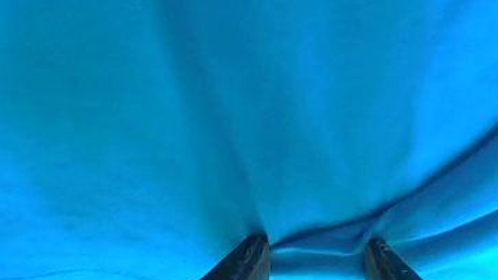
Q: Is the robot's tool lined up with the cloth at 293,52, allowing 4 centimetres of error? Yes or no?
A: no
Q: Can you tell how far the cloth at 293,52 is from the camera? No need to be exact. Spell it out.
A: eleven centimetres
